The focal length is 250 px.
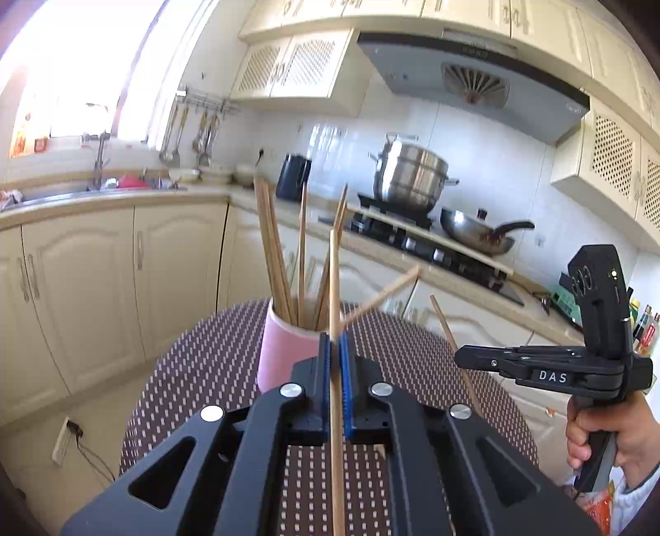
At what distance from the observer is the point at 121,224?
0.594 metres

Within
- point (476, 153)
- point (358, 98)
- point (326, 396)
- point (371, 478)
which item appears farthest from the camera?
point (358, 98)

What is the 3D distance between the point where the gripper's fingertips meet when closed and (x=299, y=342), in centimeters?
10.6

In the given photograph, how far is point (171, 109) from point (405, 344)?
1.526 meters

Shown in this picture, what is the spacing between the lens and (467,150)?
39.51 inches

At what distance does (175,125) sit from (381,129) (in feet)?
3.758

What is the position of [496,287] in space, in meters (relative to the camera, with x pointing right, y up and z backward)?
(0.562, -0.041, -0.736)

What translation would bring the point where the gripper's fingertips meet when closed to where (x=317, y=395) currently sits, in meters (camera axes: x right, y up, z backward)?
(-0.005, -0.006, 0.051)

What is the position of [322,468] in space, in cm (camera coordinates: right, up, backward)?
(-0.9, -19.1, -19.9)

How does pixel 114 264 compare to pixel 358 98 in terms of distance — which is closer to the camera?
pixel 114 264

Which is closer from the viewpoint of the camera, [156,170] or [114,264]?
[114,264]

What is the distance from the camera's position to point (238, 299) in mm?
1103

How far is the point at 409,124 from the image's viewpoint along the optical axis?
110.6cm

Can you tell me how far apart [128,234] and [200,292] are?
1.543 feet

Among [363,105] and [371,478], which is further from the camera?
[363,105]

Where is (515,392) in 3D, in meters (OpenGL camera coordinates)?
(0.596, -0.380, -0.602)

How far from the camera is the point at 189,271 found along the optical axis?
945 millimetres

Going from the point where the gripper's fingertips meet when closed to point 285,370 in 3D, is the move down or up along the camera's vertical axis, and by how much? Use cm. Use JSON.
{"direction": "down", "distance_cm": 6.1}

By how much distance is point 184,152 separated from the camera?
1171mm

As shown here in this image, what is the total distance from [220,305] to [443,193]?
4.030 feet

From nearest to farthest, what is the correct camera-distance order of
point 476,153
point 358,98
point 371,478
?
point 371,478 < point 476,153 < point 358,98

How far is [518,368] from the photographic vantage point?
0.439ft

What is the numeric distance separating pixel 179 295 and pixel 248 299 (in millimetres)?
311

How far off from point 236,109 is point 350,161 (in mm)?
849

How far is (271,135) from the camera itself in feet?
4.938

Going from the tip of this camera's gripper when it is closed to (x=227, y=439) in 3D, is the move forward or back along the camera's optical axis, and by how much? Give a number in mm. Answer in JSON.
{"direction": "back", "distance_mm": 71}

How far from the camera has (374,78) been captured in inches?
43.36
